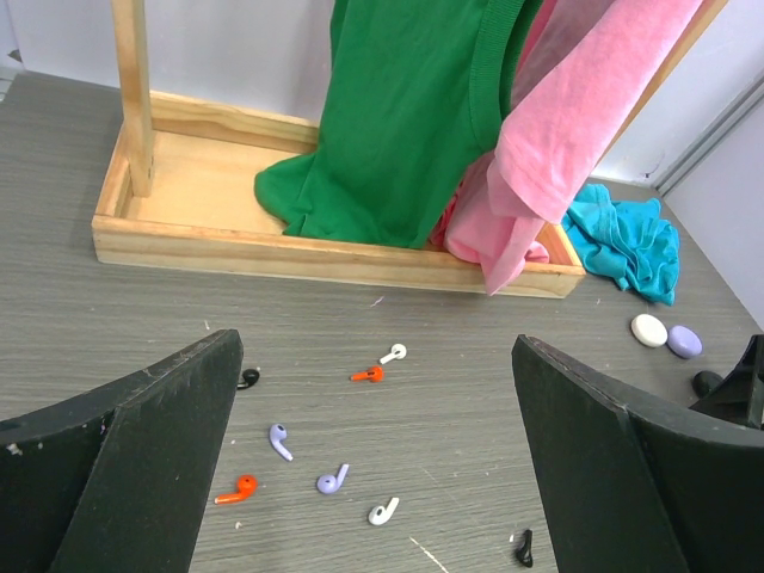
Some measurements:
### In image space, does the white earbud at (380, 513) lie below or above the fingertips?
below

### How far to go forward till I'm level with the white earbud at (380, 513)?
2.0 cm

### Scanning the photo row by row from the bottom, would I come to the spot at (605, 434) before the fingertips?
yes

